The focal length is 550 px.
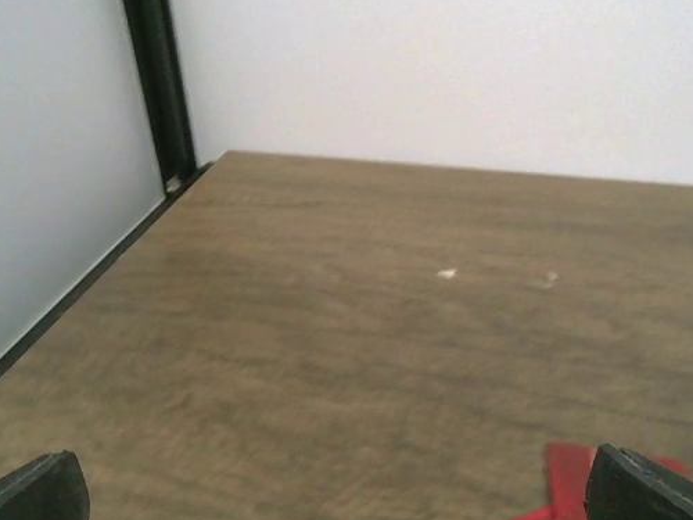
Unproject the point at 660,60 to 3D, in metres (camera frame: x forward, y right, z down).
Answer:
(0.405, 0.229, -0.145)

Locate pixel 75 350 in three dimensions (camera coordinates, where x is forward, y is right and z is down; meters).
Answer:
(0.285, -0.146, 0.048)

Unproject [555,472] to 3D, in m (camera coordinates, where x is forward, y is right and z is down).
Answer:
(0.217, 0.085, 0.086)

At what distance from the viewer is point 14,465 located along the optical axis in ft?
0.730

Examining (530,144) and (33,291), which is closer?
(33,291)

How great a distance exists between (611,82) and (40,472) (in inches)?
17.77

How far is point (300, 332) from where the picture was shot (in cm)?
29.5

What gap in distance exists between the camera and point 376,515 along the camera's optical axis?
0.203 meters

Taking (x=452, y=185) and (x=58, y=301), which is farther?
(x=452, y=185)

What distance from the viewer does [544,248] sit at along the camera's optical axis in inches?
14.32

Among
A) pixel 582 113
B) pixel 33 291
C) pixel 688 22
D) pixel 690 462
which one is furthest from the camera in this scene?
pixel 582 113

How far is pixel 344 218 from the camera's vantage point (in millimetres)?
403

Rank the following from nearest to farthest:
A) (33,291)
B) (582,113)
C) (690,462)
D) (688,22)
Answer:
(690,462)
(33,291)
(688,22)
(582,113)

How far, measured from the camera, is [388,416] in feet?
0.801

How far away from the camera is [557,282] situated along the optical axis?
0.332m

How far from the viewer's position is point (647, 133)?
17.04 inches

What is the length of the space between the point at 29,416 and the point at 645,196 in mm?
440

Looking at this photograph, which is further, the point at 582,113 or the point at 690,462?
the point at 582,113

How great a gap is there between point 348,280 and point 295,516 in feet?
0.525

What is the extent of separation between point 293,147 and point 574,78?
0.240 meters

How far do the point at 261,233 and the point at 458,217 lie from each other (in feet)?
0.472

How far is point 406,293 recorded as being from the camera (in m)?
0.324

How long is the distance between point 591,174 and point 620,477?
42.0 centimetres
